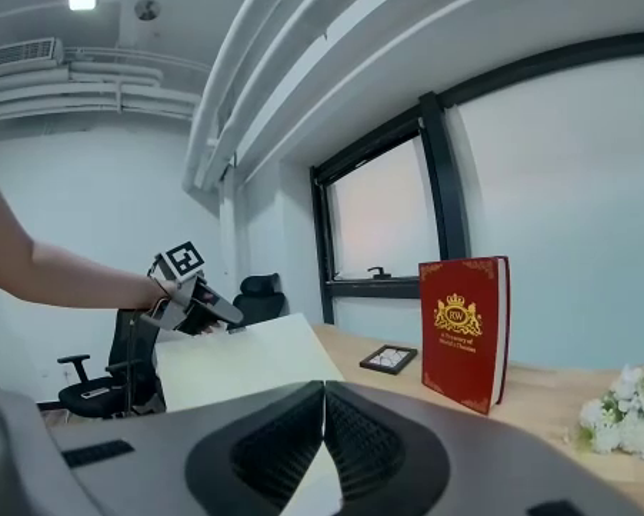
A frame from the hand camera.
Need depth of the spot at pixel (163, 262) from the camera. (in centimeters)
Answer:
34.2 cm.
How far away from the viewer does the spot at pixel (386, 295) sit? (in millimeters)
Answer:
It's about 1123 mm away.
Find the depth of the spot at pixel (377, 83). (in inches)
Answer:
Its depth is about 31.5 in.
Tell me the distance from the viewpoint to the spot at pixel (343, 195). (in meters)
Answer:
Looks like 1.397 m.
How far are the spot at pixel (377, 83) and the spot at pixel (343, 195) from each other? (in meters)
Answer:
approx 0.700 m
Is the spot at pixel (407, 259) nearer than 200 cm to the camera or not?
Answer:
Yes
